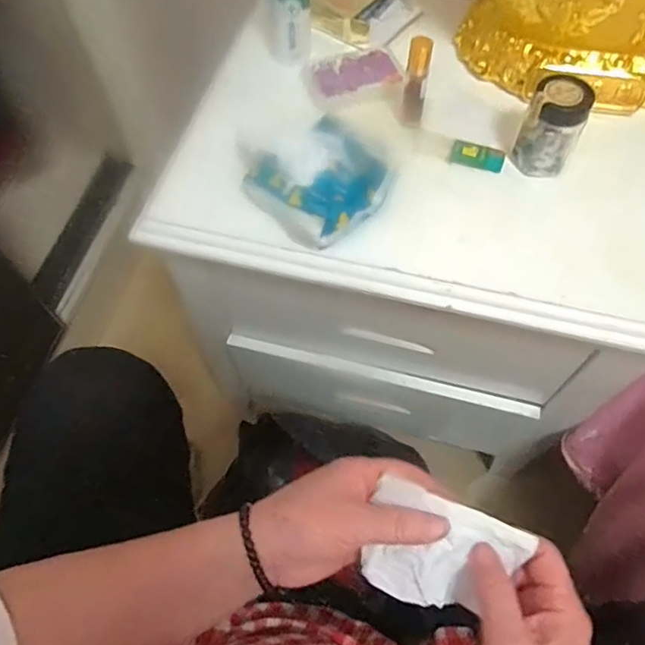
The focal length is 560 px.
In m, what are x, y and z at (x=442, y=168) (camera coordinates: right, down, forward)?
(0.106, -0.137, 0.491)

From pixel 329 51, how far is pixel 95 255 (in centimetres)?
55.5

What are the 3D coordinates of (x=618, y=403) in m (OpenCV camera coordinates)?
(0.311, 0.085, 0.585)

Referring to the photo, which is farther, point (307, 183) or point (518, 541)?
point (307, 183)

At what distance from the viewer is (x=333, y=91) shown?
0.525 m

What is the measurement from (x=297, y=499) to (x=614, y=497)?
1.321 ft

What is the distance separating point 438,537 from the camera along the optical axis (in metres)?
0.337

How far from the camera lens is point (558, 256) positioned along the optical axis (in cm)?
46.9

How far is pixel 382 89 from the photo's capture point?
0.527 meters

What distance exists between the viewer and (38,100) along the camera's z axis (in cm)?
85.6

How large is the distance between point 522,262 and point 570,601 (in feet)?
0.860

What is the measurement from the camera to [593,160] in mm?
492

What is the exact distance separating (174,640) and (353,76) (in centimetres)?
48.7

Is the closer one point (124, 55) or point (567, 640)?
point (567, 640)

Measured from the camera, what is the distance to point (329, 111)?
51.0 centimetres

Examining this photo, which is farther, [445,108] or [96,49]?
[96,49]

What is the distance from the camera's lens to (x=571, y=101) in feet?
1.424

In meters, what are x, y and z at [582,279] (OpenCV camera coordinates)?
(0.215, -0.036, 0.458)

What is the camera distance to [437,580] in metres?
0.354

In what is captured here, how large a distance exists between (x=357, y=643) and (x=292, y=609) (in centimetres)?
6.6

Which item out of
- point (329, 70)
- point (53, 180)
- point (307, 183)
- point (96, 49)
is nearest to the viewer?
point (307, 183)

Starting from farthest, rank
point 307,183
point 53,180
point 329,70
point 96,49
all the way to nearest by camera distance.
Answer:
1. point 53,180
2. point 96,49
3. point 329,70
4. point 307,183

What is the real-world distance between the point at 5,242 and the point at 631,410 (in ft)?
3.379
